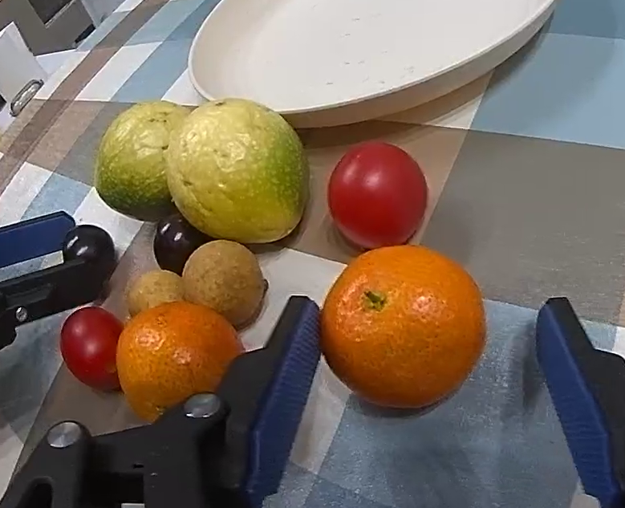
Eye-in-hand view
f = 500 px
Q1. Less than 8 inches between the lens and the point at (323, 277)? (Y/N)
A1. Y.

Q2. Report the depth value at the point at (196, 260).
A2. 150 millimetres.

